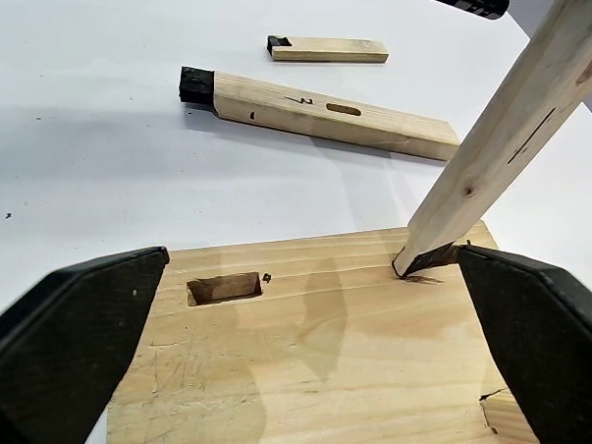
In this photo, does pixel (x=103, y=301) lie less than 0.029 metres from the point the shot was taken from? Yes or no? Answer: No
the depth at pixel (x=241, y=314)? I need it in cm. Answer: Approximately 14.7 centimetres
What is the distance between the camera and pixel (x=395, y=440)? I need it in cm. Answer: Approximately 13.0 centimetres
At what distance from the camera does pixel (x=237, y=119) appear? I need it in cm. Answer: Approximately 26.2 centimetres
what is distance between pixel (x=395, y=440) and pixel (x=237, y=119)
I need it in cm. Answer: Approximately 24.8 centimetres
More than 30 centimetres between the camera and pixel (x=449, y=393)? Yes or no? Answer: No
